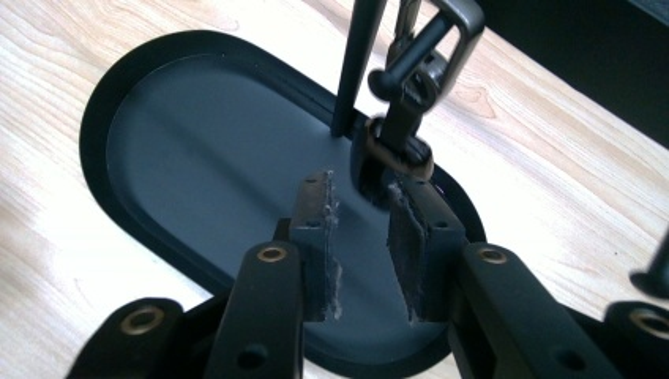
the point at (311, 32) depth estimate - 28 cm
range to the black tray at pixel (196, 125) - 26 cm
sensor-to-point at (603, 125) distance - 29 cm
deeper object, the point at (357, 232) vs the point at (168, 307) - the point at (357, 232)
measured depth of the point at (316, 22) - 28 cm
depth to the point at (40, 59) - 26 cm
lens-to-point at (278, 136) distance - 26 cm
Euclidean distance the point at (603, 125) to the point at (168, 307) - 35 cm
